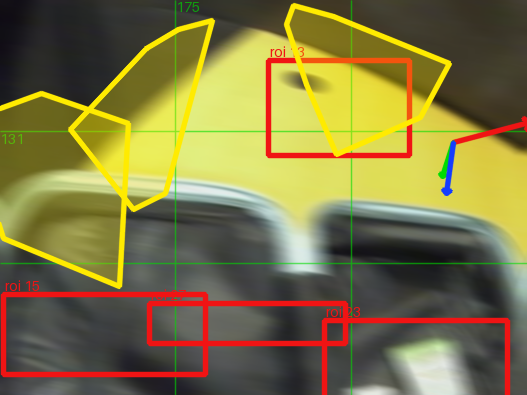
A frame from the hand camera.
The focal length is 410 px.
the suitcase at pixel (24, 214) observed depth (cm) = 27
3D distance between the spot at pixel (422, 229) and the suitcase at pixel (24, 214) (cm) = 35
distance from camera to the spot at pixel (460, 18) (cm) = 51
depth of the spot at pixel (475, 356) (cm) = 33
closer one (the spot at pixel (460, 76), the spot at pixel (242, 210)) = spot at pixel (242, 210)
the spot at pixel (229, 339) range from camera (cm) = 26
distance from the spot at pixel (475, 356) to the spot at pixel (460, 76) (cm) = 51
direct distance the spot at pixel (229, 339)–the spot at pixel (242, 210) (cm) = 12
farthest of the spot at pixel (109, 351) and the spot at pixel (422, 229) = spot at pixel (422, 229)
